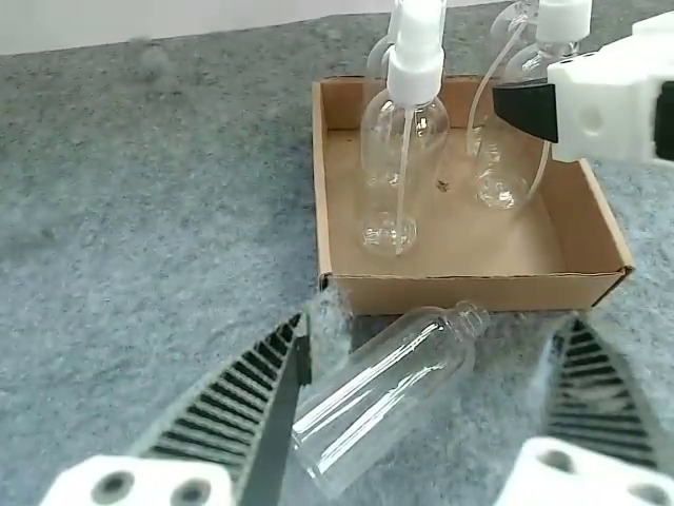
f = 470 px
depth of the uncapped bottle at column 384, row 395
23 centimetres
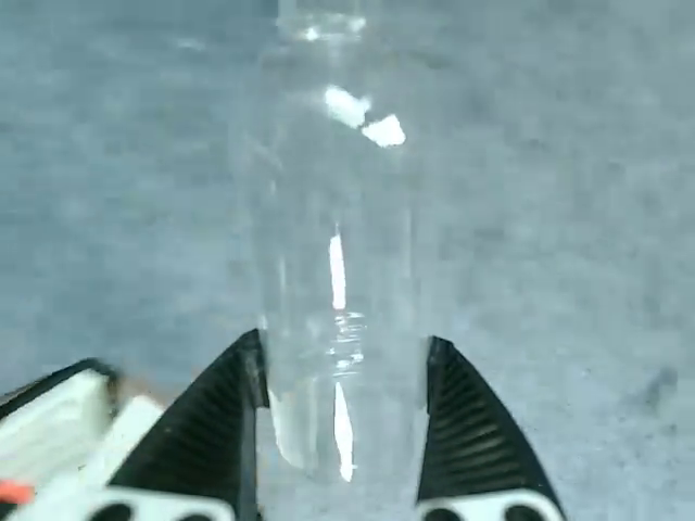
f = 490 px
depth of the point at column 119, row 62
17 centimetres
